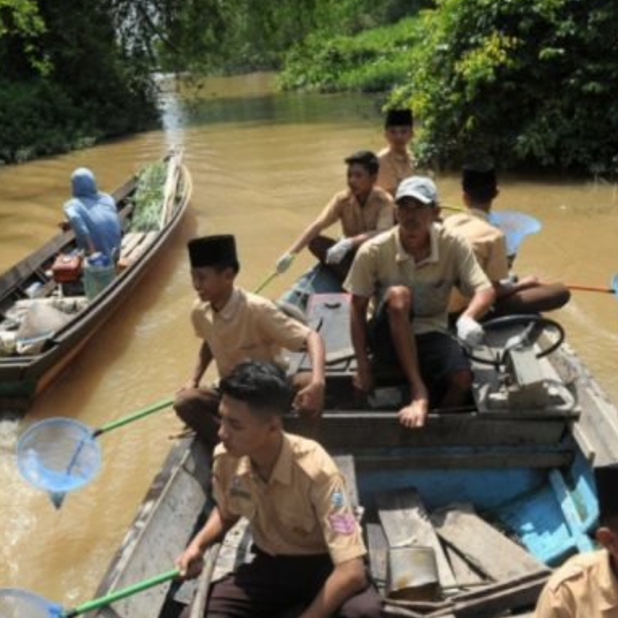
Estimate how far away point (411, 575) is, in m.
3.521
